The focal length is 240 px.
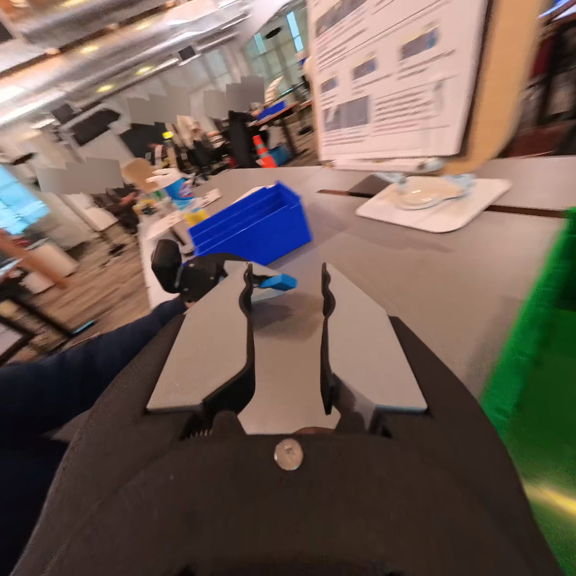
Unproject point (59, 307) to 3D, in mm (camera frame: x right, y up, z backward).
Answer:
(-3533, -299, -3737)

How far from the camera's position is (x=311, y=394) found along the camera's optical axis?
28.8 centimetres

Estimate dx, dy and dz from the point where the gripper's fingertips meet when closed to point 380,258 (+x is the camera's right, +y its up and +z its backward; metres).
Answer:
(0.159, 0.037, -0.262)

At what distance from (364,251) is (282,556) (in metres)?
0.444

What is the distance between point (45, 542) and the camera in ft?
0.136

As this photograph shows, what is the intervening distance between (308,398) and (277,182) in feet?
1.767

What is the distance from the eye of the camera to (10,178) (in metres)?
4.964

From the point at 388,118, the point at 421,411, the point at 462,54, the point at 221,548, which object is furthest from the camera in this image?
the point at 388,118

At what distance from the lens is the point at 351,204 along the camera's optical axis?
0.602 m

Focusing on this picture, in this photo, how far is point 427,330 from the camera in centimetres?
28.7

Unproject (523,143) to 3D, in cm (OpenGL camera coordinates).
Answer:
(171.0, 104.5, -175.2)

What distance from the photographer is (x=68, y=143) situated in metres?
1.372

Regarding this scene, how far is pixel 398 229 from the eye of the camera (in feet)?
1.476

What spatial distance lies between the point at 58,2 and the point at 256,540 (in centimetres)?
523.1

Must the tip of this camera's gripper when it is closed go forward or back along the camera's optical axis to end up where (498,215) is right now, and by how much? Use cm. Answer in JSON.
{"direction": "forward", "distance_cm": 22.2}

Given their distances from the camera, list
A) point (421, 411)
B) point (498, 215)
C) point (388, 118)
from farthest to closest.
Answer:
point (498, 215)
point (388, 118)
point (421, 411)

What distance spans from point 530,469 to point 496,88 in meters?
0.341

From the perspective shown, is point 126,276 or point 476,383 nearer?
point 476,383

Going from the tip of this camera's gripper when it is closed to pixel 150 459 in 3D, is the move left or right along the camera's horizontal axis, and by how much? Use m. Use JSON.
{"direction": "left", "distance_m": 0.029}

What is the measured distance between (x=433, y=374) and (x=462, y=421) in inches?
0.55

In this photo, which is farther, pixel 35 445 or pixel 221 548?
pixel 35 445

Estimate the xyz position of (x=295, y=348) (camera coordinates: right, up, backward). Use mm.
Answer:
(10, -87, -349)

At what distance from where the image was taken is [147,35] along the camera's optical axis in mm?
4543

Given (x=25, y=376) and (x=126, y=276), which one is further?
(x=126, y=276)

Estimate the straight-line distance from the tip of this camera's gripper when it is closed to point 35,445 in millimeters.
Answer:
503

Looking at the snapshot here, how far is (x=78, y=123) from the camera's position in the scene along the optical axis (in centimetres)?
131.3

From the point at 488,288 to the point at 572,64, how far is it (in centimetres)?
307.7
